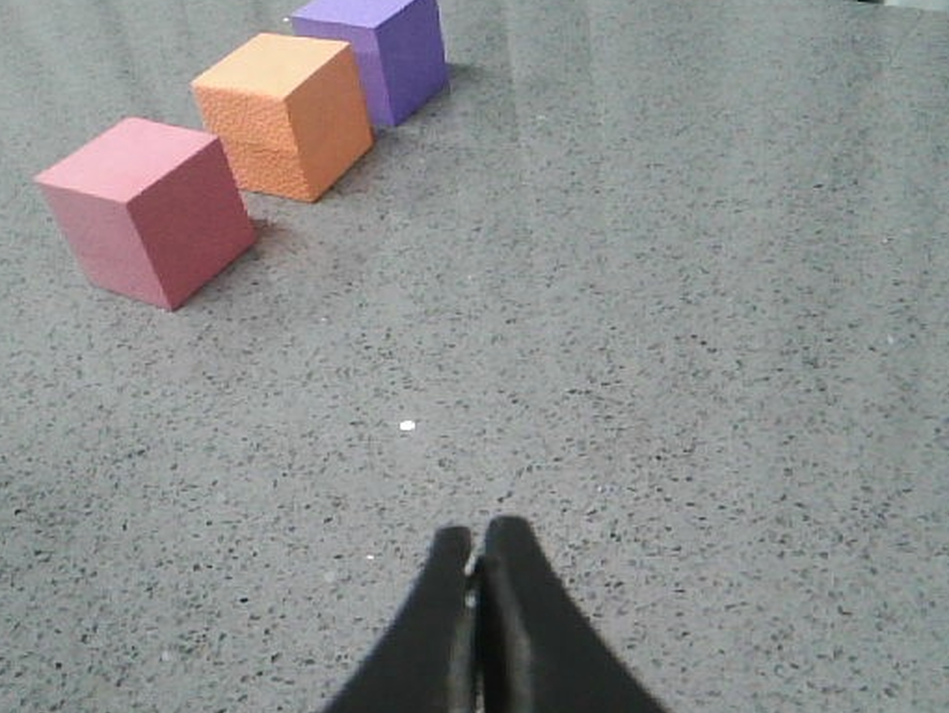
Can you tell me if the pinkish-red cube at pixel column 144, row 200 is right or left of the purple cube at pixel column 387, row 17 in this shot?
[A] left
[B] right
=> [A] left
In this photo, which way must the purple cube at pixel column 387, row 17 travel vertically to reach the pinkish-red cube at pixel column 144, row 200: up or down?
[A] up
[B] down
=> [B] down
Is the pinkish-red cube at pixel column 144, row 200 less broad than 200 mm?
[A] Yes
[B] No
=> [A] Yes
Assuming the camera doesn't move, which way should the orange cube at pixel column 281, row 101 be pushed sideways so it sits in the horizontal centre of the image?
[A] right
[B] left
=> [A] right
